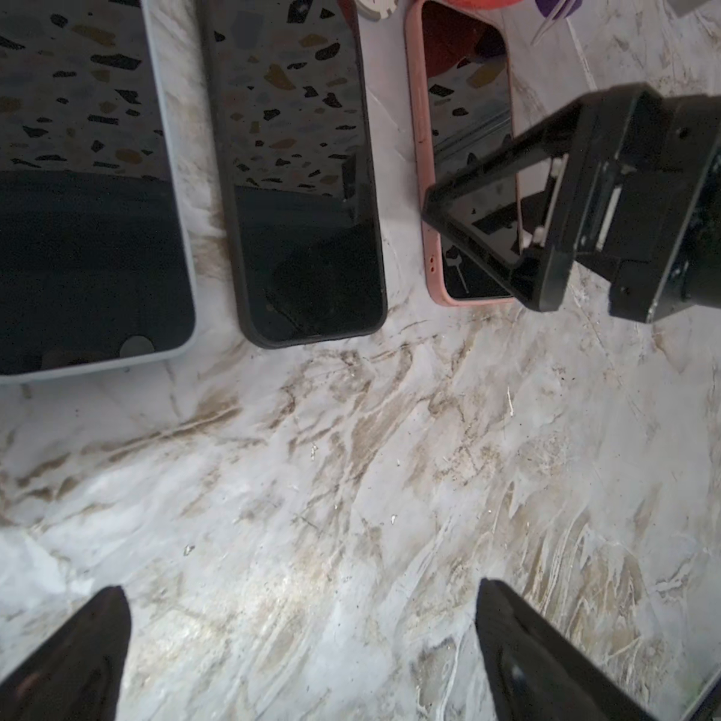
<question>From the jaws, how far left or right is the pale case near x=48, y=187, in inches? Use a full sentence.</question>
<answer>The left-right offset of the pale case near x=48, y=187 with respect to the end effector is 3 in to the left.</answer>
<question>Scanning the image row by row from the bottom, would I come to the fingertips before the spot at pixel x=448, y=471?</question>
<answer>Yes.</answer>
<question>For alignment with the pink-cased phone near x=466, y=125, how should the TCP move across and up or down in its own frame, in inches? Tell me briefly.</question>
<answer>Shift 4 in to the right and 4 in up.</answer>
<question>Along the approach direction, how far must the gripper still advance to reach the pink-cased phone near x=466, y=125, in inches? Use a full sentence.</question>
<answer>The approach-axis offset between the TCP and the pink-cased phone near x=466, y=125 is 8 in.</answer>
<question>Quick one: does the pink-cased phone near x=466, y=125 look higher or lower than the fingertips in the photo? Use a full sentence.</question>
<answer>In the photo, the pink-cased phone near x=466, y=125 appears higher than the fingertips.</answer>
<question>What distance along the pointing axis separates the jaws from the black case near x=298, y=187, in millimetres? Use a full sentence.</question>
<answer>Projected onto the approach axis, the distance from the fingertips to the black case near x=298, y=187 comes to 124 mm.</answer>
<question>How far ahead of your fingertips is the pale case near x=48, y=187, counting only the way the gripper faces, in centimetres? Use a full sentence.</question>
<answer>In the gripper's forward direction, the gap from the tips to the pale case near x=48, y=187 measures 8 cm.</answer>
